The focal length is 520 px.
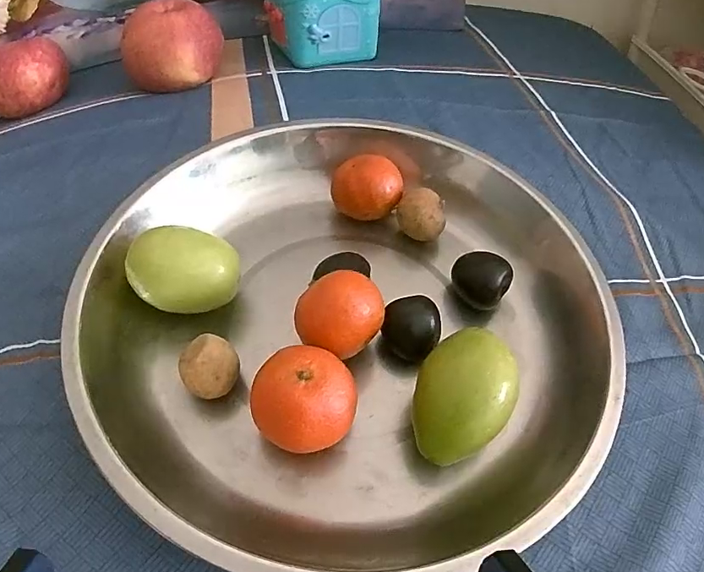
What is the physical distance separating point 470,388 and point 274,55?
333mm

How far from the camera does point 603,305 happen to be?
0.209m

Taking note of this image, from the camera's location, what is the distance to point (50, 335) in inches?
8.63

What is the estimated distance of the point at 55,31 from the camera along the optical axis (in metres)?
0.369

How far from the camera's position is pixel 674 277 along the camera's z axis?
26.9cm

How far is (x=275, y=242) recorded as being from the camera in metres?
0.259

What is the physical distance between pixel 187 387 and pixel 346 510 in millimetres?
79

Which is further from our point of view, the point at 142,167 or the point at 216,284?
the point at 142,167

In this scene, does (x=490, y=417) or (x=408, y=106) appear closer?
(x=490, y=417)

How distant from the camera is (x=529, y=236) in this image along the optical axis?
0.249 meters

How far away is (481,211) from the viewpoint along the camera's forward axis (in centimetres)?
26.5

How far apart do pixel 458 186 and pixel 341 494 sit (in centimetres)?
17.0

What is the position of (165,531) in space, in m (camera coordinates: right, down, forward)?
(-0.057, 0.075, 0.138)

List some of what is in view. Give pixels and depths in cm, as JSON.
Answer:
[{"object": "teal box", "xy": [323, 9], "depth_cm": 34.6}, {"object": "round steel plate", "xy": [560, 470], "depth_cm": 16.9}]

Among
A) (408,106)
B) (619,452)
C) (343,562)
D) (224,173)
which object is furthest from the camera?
(408,106)

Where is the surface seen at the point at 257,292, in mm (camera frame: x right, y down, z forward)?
(-44, 3, 239)

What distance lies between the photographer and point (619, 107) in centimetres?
39.5

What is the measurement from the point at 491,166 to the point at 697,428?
6.54 inches
